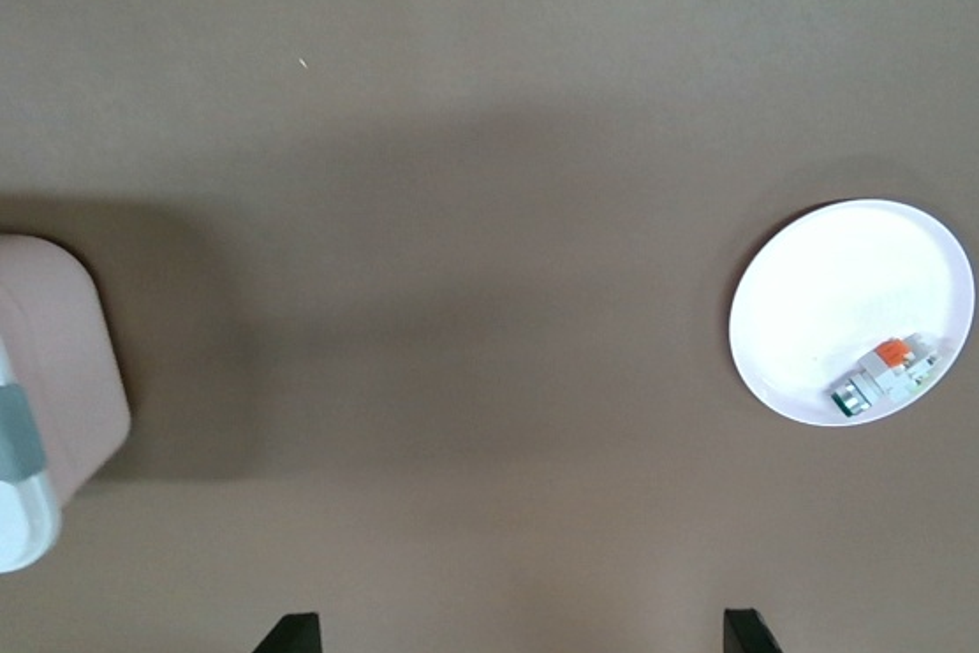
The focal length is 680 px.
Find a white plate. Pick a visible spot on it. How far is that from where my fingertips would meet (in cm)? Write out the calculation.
Where the fingertips would meet: at (522, 623), depth ~ 16.4 cm
White plate: at (858, 275), depth ~ 52.3 cm
Ahead = object depth - fingertip depth = 52.3 - 16.4 = 35.9 cm
Right of the fingertips ~ 23.5 cm
Down from the fingertips ~ -13.7 cm
Distance = sqrt(ahead**2 + right**2 + down**2) = sqrt(35.9**2 + 23.5**2 + (-13.7)**2) = 45.0 cm
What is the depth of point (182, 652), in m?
0.719
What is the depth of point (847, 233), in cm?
50.9
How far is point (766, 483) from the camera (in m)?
0.608
